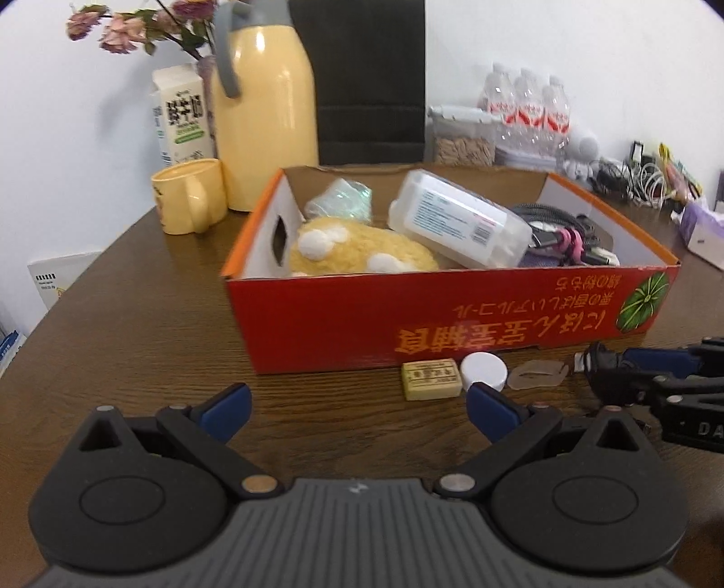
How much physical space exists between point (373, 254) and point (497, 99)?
1.755 ft

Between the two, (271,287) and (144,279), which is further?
(144,279)

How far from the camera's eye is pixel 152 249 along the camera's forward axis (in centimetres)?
35.5

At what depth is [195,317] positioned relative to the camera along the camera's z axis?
0.249 m

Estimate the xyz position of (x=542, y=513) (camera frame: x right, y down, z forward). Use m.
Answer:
(0.033, 0.038, 0.046)

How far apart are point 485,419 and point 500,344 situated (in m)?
0.095

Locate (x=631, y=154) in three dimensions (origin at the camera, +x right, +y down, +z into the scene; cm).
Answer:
(64.9, -35.3, 55.3)

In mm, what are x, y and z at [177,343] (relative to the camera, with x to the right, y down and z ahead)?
(-136, 31, 224)

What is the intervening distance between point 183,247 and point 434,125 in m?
0.409

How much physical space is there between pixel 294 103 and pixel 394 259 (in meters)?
0.302

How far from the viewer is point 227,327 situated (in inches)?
9.41

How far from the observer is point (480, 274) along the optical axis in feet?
0.532

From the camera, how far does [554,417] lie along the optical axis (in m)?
0.081

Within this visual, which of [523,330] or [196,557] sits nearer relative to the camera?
[196,557]

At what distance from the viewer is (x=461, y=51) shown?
0.487 meters

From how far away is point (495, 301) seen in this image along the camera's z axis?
175 millimetres

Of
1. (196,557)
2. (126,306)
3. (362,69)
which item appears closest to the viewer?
(196,557)

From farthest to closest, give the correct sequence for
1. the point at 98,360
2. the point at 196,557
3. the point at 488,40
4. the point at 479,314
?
the point at 488,40
the point at 98,360
the point at 479,314
the point at 196,557

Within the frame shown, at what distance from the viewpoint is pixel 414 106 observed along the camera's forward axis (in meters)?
0.461

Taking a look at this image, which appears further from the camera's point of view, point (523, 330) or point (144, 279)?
point (144, 279)

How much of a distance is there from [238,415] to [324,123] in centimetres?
49.2

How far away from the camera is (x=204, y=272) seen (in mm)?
305

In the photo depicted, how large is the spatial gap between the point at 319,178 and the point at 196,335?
0.689ft
